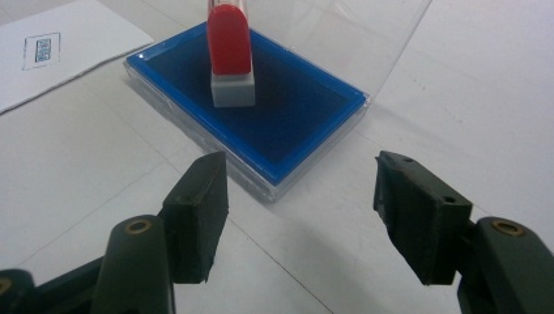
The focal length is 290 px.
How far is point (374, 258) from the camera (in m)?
0.13
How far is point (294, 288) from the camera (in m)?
0.12
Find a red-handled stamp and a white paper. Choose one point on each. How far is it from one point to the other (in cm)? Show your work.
Red-handled stamp: at (230, 50), depth ≈ 14.3 cm
White paper: at (52, 52), depth ≈ 20.8 cm
Offset in the image plane ≈ 14.4 cm
Depth offset = 20.8 − 14.3 = 6.5 cm
Distance = √(offset in the image plane² + depth offset²) = √(14.4² + 6.5²) = 15.8 cm
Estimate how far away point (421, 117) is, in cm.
18.7
